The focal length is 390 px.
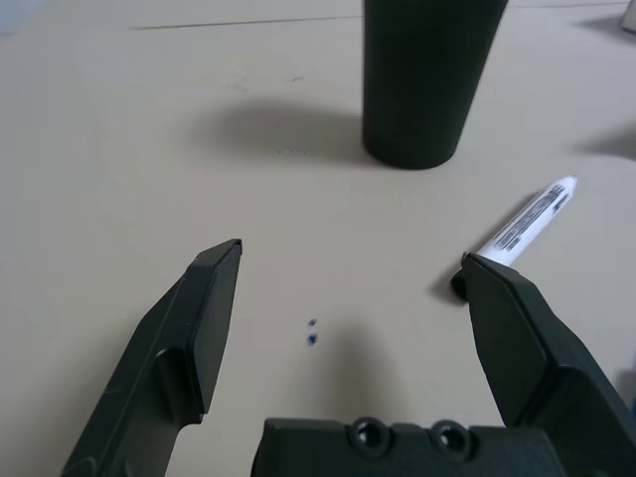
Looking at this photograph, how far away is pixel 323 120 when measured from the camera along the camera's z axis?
28.3cm

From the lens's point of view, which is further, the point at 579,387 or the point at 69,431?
the point at 69,431

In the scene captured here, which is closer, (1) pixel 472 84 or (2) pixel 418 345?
(2) pixel 418 345

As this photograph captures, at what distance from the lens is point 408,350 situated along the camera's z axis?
15.9 centimetres

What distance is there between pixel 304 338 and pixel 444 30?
0.508 feet

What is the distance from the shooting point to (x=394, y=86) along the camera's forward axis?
21.1 cm

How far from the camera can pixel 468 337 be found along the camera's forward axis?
16.1 cm

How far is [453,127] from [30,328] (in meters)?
0.244

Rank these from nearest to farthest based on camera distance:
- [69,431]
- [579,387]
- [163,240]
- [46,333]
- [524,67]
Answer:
[579,387] < [69,431] < [46,333] < [163,240] < [524,67]

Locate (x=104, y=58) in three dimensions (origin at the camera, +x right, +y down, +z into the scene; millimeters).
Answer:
(-213, -182, 389)

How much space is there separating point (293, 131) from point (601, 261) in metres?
0.197

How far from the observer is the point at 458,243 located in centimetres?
19.6

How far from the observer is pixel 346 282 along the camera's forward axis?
185 mm

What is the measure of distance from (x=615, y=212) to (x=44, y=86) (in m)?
0.448

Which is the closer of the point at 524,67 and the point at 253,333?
the point at 253,333

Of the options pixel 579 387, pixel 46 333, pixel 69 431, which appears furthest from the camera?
pixel 46 333

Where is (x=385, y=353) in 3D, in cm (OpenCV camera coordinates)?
(2.7, 4.6, 15.9)

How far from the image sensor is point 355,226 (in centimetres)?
21.0

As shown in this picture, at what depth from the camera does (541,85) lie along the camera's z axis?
29.8 cm

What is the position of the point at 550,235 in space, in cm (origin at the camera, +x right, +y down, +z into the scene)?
(11.7, -0.3, 19.6)

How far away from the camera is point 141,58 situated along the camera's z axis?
383mm

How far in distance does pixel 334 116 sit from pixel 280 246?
129mm

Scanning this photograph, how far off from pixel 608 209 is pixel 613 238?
0.074 ft
